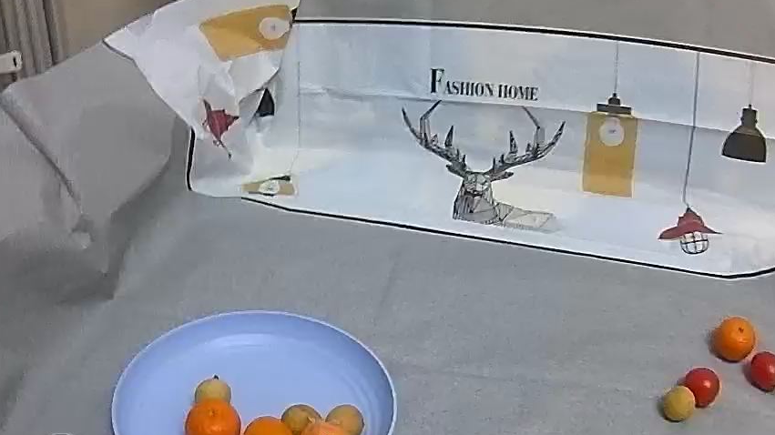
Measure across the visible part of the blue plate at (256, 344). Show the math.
Real span ~ 19.6 cm
Edges: (110, 414), (396, 414)
Span in pixels = 396 - 110 = 286 px
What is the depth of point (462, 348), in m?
0.545
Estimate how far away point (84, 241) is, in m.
0.549
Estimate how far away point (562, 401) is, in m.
0.485
